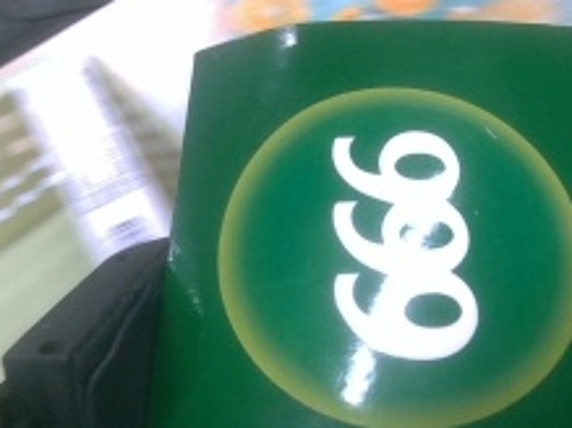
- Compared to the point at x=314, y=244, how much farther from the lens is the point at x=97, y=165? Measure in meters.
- Around 0.156 m
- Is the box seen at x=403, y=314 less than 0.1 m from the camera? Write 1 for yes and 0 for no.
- 1
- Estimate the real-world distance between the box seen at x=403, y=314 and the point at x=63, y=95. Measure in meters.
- Around 0.218 m
